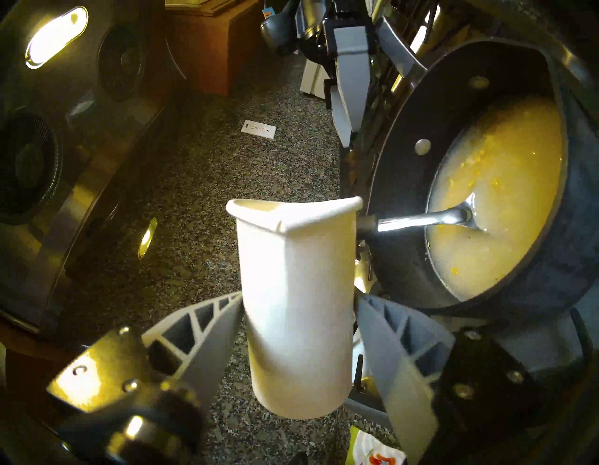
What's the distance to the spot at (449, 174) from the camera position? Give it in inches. around 6.9 in
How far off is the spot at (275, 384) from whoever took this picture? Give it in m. around 0.102 m
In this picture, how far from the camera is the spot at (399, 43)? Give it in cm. around 17.2 cm
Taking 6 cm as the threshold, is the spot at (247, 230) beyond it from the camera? yes
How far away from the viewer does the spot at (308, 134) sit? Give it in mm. around 811 mm
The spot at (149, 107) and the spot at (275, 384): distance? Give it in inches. around 32.0 in
